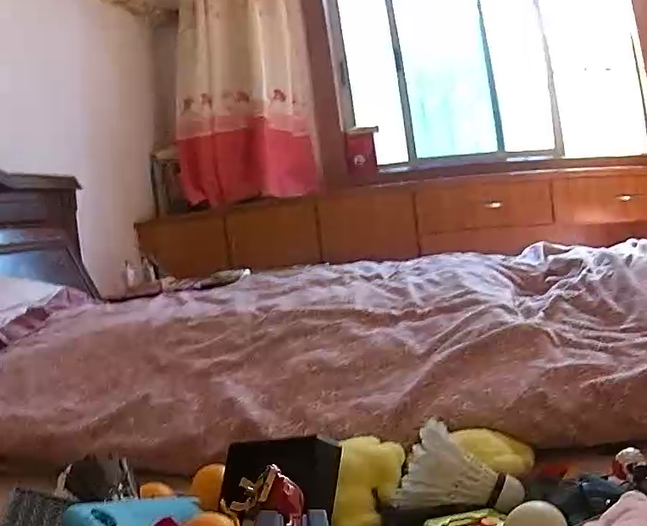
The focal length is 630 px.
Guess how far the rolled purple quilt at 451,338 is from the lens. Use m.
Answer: 0.598 meters
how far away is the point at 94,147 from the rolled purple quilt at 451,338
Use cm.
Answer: 222.9 centimeters
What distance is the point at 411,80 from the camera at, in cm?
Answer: 292.4 centimeters
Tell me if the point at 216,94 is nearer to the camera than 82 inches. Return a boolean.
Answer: false
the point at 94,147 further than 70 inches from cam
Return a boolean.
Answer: true
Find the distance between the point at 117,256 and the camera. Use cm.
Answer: 255.6 centimeters
